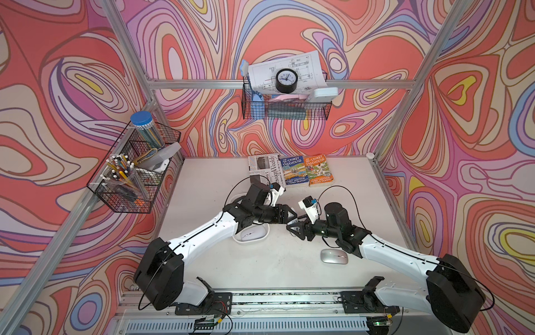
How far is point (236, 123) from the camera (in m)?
1.095
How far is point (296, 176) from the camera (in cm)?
110.9
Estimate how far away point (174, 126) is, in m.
1.087
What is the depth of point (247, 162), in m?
1.164
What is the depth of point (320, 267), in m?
0.841
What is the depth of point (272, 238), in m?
0.913
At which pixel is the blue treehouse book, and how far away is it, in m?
(294, 169), 1.139 m
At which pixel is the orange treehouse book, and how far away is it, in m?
(318, 173), 1.115 m
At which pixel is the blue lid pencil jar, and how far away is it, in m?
(151, 135), 0.749 m
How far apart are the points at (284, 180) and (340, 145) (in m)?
0.426
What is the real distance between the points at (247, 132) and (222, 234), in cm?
72.6
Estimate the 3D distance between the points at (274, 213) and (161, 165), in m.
0.436
